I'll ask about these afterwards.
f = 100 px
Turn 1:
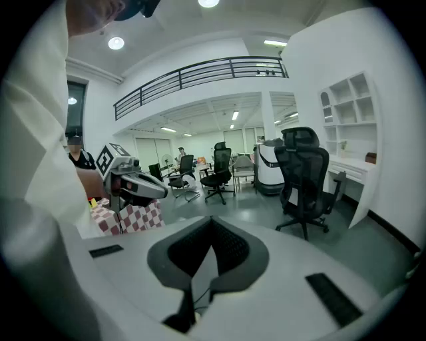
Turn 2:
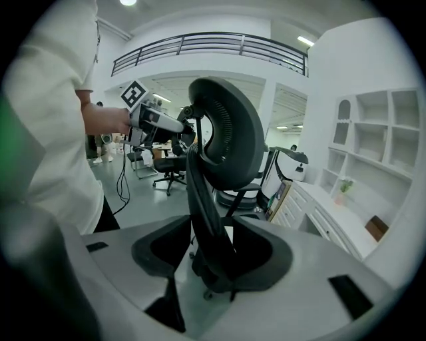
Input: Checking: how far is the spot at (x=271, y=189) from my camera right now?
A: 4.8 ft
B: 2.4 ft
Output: A: 4.8 ft
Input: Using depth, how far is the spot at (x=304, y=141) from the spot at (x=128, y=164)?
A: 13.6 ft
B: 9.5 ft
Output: A: 13.6 ft
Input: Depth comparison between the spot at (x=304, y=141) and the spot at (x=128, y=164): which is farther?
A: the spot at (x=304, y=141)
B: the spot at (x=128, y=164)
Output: B: the spot at (x=128, y=164)
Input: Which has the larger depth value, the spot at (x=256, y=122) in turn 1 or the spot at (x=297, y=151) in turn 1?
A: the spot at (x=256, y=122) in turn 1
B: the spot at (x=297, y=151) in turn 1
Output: A: the spot at (x=256, y=122) in turn 1
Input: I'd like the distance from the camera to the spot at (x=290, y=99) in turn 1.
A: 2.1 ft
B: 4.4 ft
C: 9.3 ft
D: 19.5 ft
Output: C: 9.3 ft
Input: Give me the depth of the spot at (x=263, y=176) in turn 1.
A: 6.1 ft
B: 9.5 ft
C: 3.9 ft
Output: A: 6.1 ft
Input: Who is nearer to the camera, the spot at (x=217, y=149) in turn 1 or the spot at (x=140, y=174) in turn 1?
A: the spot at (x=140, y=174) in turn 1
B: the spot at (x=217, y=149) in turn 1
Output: A: the spot at (x=140, y=174) in turn 1
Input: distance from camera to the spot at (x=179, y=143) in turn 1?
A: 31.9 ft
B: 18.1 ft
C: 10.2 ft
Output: B: 18.1 ft
